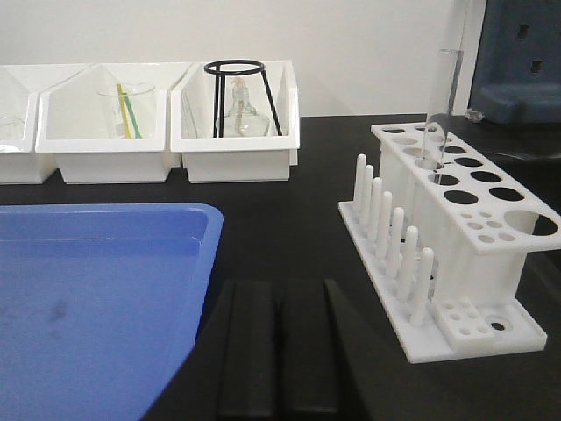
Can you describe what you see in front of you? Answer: A dark bench holds a blue tray, a white rack with holes and pegs, and a row of white bins with glassware and other items in them.
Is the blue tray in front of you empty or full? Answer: The part of the blue tray in view is empty.
Estimate depth: the white rack at (457, 238). Answer in a sentence. Answer: The camera is separated from the white rack at (457, 238) by 29.3 cm.
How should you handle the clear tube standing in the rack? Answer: Grip it gently and lift straight up
How much distance separates the camera from the blue tray at (96, 298)? Answer in a sentence. Answer: From where the picture was taken, the blue tray at (96, 298) is about 36.4 cm away.
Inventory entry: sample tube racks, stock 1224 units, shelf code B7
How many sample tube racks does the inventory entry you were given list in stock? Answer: 1224 units
